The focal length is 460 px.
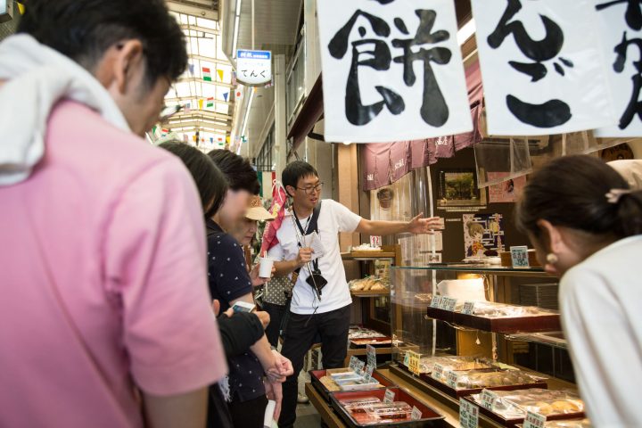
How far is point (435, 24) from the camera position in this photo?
185cm

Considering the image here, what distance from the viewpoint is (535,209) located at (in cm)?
149

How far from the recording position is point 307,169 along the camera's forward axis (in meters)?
4.16

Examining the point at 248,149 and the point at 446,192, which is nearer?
the point at 446,192

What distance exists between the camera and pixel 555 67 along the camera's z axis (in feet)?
5.89

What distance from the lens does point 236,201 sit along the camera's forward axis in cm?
220

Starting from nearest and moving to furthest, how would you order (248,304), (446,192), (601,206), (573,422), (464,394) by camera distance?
(601,206) → (248,304) → (573,422) → (464,394) → (446,192)

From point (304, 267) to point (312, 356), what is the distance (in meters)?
2.38

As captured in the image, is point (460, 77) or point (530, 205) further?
point (460, 77)

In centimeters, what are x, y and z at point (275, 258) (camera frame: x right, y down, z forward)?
(-43, 41, 430)

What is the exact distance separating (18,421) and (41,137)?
0.47 m

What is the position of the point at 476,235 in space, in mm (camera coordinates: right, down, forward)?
(2495, 350, 7371)

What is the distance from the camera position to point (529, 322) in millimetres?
2590

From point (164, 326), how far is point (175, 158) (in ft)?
0.95

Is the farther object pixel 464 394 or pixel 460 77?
pixel 464 394

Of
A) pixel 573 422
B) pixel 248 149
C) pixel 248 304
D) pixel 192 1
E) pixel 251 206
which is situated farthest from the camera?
pixel 248 149

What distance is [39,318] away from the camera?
72cm

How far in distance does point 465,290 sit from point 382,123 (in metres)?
1.88

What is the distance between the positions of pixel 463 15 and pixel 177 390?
2159 millimetres

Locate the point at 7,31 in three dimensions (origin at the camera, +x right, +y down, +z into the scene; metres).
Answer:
(-2.70, -1.57, 3.96)

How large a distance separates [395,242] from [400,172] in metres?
1.28

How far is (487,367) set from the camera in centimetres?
307

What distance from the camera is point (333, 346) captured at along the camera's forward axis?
13.5 feet
